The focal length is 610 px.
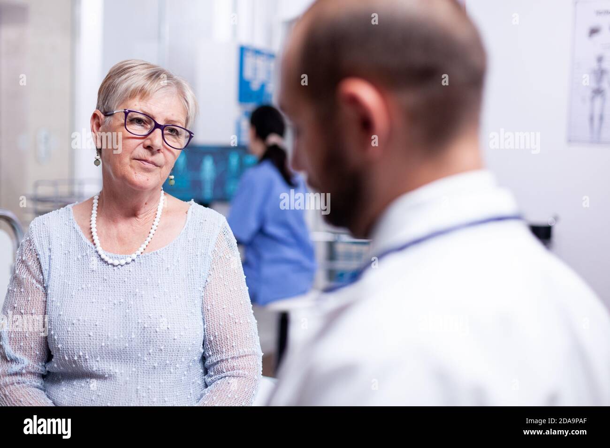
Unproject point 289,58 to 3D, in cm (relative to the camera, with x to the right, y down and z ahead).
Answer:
(-1, -15, 54)

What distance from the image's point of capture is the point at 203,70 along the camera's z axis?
4328 mm

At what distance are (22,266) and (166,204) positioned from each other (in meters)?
0.32

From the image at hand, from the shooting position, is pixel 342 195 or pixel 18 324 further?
pixel 18 324

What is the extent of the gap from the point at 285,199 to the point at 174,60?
2022 mm

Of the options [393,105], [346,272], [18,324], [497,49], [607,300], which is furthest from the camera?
[346,272]

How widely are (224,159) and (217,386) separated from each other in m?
3.27

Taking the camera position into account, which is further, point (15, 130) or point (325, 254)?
point (325, 254)

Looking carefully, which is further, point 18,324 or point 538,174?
point 538,174

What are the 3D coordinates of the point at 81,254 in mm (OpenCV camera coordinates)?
(-466, 63, 1274)

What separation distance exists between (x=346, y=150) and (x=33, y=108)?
339 cm

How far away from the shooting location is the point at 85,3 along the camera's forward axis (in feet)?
11.6

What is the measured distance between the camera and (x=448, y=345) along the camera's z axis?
439 millimetres

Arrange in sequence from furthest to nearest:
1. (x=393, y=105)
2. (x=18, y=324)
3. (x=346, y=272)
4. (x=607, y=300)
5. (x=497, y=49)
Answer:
1. (x=346, y=272)
2. (x=497, y=49)
3. (x=607, y=300)
4. (x=18, y=324)
5. (x=393, y=105)

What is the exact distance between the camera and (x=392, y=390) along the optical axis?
44cm

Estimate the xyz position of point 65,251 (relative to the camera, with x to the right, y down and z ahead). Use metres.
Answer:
(-0.50, 0.06, 1.27)

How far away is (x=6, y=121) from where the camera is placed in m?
3.40

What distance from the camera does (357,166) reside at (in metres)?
0.52

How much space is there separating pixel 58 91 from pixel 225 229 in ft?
8.64

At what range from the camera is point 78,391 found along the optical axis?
1198mm

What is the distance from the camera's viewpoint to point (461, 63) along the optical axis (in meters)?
0.51

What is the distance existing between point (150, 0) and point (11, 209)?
161 centimetres
